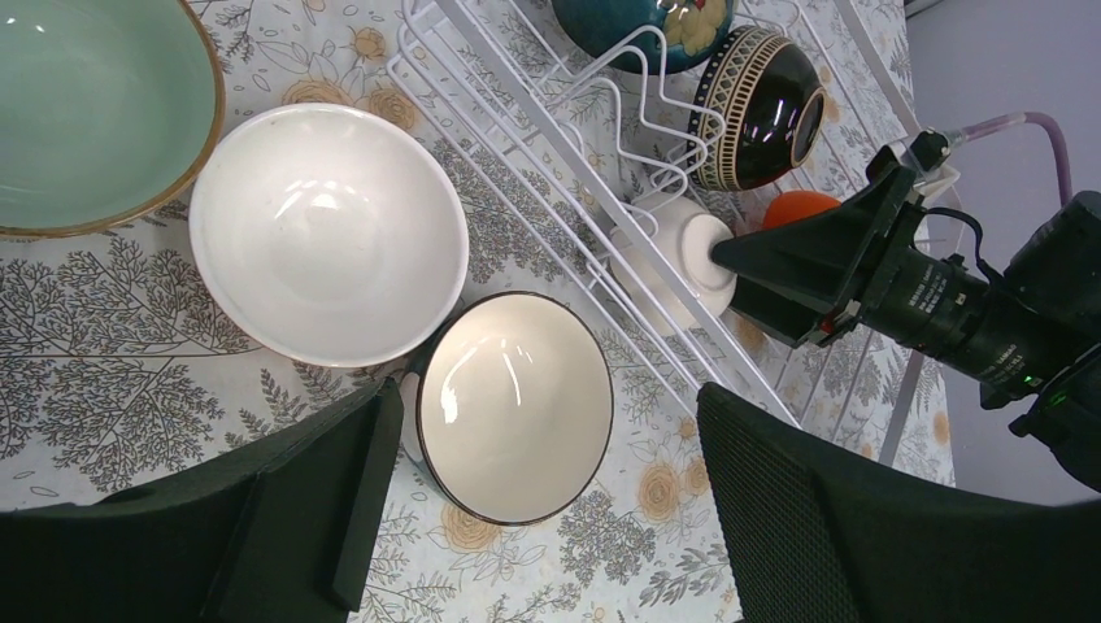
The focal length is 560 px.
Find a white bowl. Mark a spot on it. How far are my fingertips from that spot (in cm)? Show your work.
Where the fingertips would meet: pixel (545, 387), depth ~ 14.9 cm
White bowl: pixel (329, 231), depth ~ 28.4 cm
Ahead = object depth - fingertip depth = 28.4 - 14.9 = 13.5 cm
Right of the fingertips ~ -11.2 cm
Down from the fingertips ~ -6.2 cm
Straight-line distance = sqrt(ahead**2 + right**2 + down**2) = sqrt(13.5**2 + (-11.2)**2 + (-6.2)**2) = 18.6 cm
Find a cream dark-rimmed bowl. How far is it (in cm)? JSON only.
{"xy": [517, 404], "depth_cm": 34.4}
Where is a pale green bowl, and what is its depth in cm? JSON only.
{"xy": [91, 112], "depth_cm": 24.1}
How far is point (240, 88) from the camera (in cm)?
27.7
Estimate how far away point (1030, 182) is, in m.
0.667
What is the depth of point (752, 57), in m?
0.346
